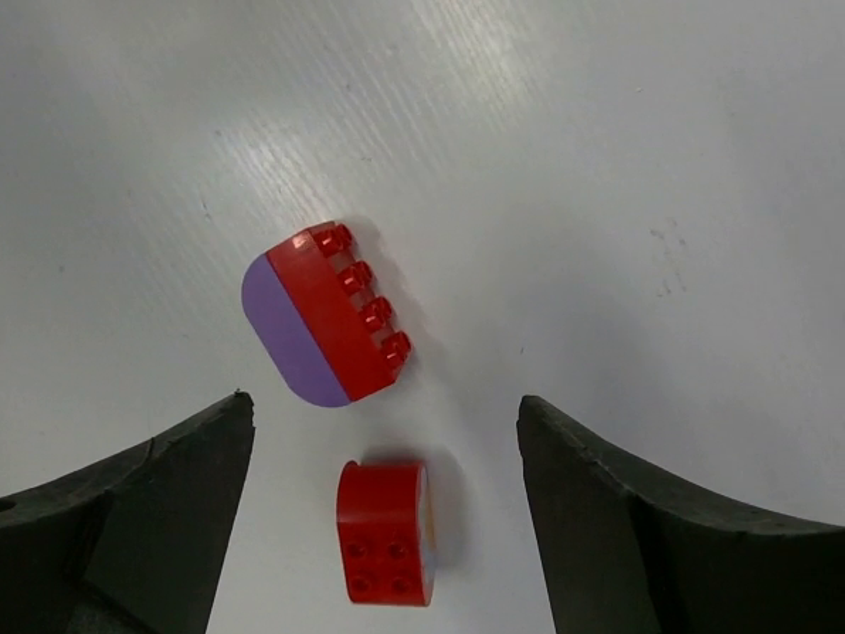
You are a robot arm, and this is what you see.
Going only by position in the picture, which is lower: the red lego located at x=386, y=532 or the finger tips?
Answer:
The red lego located at x=386, y=532
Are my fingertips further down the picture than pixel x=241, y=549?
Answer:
No
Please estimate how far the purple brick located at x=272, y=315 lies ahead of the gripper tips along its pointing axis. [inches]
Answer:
Around 2.1 in
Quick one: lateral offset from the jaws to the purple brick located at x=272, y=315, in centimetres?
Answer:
4.2 cm left
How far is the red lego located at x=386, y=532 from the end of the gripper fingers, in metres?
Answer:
Around 0.086 m
